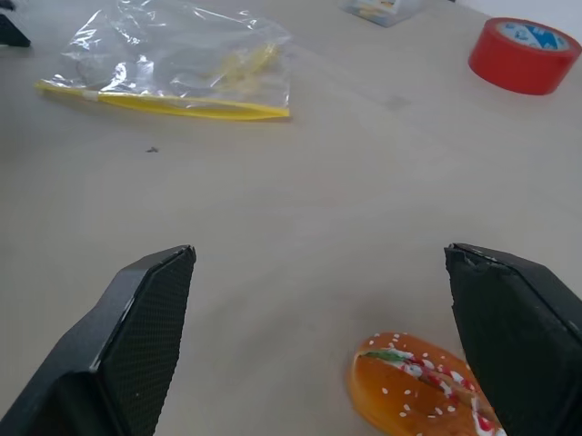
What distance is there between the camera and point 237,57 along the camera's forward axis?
0.364 meters

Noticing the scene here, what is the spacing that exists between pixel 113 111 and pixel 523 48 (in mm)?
429

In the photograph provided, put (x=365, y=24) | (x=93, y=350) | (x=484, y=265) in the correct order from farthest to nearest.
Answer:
1. (x=365, y=24)
2. (x=484, y=265)
3. (x=93, y=350)

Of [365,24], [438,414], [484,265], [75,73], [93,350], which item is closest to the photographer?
[93,350]

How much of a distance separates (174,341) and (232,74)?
0.312 meters

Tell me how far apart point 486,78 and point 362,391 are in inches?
16.77

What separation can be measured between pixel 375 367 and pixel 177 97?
0.264m

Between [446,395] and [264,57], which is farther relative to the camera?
[264,57]

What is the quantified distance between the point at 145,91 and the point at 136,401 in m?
0.302

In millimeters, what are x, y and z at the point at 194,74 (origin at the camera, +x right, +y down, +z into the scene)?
(-87, -137, 339)

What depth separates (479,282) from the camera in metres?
0.081

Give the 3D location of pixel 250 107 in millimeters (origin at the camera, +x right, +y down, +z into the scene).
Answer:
(-31, -95, 308)

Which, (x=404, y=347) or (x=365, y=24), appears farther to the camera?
(x=365, y=24)

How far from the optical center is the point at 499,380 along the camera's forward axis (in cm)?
7.2

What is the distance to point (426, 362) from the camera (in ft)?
0.547

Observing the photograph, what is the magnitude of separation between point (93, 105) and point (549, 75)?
0.478m

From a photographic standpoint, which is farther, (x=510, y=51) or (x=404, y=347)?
(x=510, y=51)

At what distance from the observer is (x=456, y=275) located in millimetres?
93

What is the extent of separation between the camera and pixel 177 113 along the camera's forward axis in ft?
1.004

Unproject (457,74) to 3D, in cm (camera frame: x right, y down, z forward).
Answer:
(21.4, -18.0, 44.3)

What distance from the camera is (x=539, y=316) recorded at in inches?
2.47

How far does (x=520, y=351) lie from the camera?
67 mm

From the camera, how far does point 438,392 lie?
159 mm
